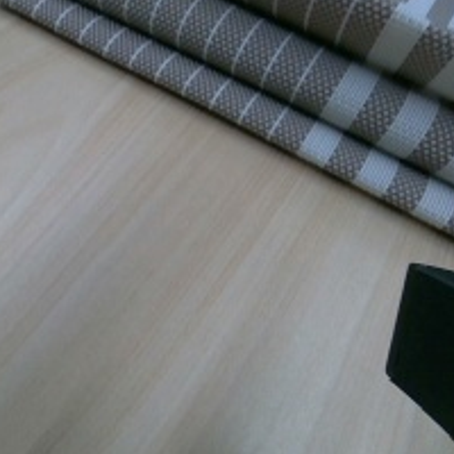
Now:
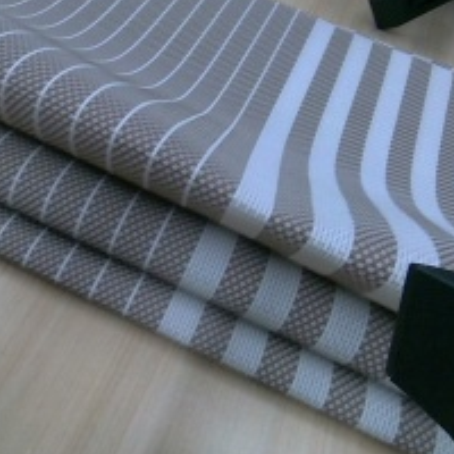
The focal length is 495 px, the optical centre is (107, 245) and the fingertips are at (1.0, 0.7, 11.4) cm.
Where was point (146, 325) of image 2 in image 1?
[289, 146]
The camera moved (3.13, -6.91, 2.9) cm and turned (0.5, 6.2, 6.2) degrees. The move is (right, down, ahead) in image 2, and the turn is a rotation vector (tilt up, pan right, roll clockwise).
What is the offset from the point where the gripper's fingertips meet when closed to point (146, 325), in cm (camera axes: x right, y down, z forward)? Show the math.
Match in image 1: (289, 146)
Lens distortion: small
Corrected for the turn = (289, 146) rotated by (-0.5, -6.2, -6.2) degrees = (219, 138)
Disparity in y = 138 − 325 = -187 px
Pixels from centre = 138 − 245 = -107 px
Depth = (focal length × move down − pixels from centre × move ahead) ÷ disparity = (495 × (-6.91) − (-107) × 2.9) ÷ (-187) = (-3420.45 − (-310.3)) ÷ (-187) = -3110.15 ÷ (-187) = 16.6 cm
Right of the camera = (x − centre x) × depth ÷ focal length = (146 − 107) × 16.6 ÷ 495 = 1.3 cm
Down from the camera = (y − centre y) × depth ÷ focal length = (325 − 245) × 16.6 ÷ 495 = 2.7 cm
Offset = (right, down, depth) − fingertips = (1.3, 2.7, 16.6) − (1.0, 0.7, 11.4) = (0.3, 2.0, 5.2) cm
Between the fingers? no
